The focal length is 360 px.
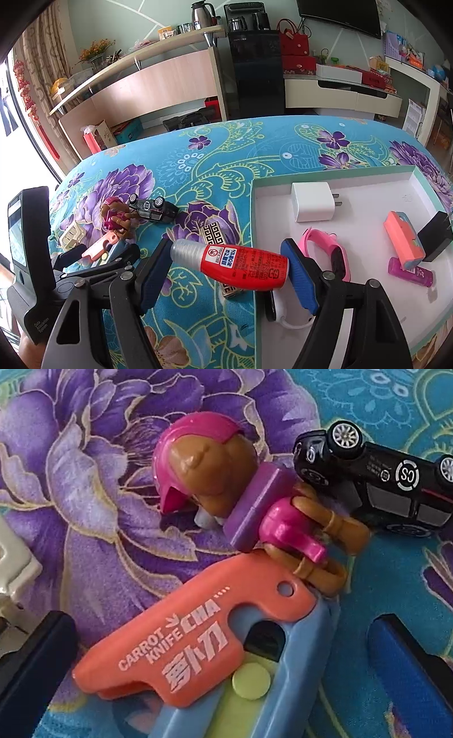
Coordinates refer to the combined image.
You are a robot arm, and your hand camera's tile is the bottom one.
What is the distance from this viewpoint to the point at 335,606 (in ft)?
0.35

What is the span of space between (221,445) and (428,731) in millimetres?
101

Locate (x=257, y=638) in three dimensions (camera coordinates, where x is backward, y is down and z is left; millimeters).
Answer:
(-103, 25, -9)

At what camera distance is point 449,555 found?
0.438 ft

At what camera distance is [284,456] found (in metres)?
0.15

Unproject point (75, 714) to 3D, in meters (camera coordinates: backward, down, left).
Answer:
(-0.100, 0.052, 0.047)

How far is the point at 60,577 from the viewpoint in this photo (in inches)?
4.82

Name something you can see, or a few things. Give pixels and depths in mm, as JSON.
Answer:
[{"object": "carrot knife toy", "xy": [213, 675], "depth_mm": 92}, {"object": "black toy car", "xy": [381, 483], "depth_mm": 117}, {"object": "blue floral cloth", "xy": [331, 377], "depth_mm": 179}]

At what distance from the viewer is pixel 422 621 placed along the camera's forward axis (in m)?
0.12

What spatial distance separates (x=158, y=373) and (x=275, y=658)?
16.1 centimetres

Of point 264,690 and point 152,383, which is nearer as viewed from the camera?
point 264,690

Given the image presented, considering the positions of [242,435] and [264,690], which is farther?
[242,435]

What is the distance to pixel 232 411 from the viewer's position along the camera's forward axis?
166mm

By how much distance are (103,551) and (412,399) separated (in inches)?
7.13

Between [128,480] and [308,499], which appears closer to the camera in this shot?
[308,499]

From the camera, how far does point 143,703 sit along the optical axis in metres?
0.10

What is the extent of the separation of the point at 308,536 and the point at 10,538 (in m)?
0.09

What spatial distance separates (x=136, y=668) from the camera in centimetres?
9.3
